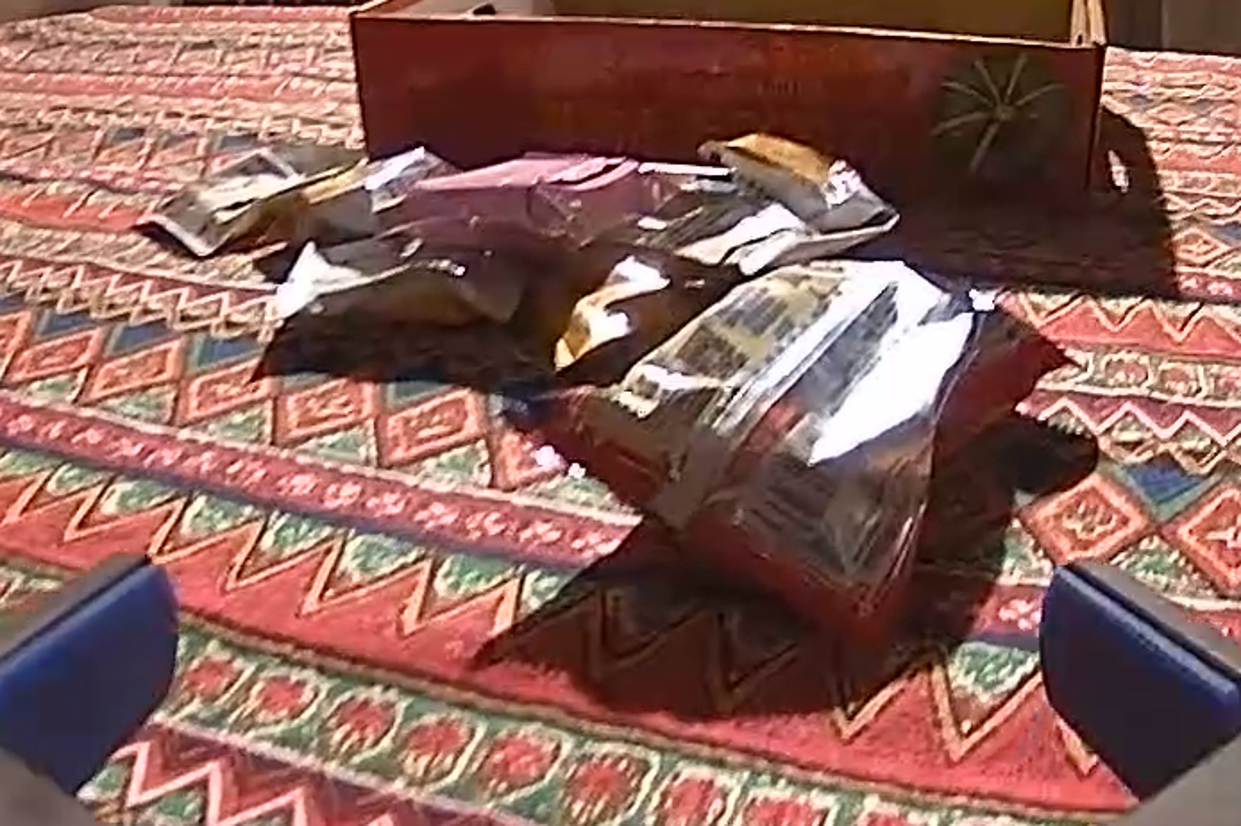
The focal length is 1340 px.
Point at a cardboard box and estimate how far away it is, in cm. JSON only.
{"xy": [952, 81], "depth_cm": 50.9}
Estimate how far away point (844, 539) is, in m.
0.27
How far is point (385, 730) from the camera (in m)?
0.25
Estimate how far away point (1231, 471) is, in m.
0.32
